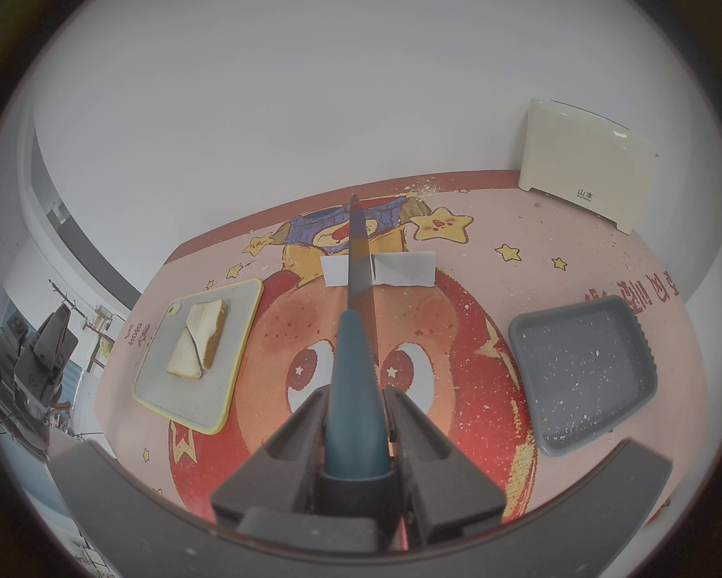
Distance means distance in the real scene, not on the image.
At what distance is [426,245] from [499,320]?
0.118 m

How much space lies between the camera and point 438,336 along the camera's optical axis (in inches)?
6.05

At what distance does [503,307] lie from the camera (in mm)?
153

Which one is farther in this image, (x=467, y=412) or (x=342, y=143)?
(x=342, y=143)

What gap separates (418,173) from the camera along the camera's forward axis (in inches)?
14.16

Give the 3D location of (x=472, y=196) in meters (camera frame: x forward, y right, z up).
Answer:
(0.275, 0.182, 0.151)

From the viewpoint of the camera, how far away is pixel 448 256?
20.6 cm

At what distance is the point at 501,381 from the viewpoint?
0.387ft

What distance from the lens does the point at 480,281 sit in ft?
0.576

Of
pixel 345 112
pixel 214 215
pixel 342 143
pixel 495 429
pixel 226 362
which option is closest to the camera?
pixel 495 429

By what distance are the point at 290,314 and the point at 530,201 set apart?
0.392 m

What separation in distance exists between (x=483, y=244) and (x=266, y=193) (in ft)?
1.517

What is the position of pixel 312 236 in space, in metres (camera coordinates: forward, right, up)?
(0.299, -0.076, 0.084)

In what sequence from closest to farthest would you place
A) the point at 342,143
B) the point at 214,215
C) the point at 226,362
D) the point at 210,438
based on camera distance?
the point at 210,438 → the point at 226,362 → the point at 342,143 → the point at 214,215

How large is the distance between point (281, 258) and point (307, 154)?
240 millimetres

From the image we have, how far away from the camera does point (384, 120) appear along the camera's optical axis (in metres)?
0.288

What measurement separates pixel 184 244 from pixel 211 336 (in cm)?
57.1

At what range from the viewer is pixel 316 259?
0.845ft

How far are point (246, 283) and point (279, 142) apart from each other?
30.1 centimetres

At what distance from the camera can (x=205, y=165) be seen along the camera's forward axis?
349 millimetres

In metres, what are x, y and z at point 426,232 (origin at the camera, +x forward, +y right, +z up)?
(0.240, 0.086, 0.073)

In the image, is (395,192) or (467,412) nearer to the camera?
(467,412)

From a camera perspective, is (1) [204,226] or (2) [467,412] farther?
(1) [204,226]
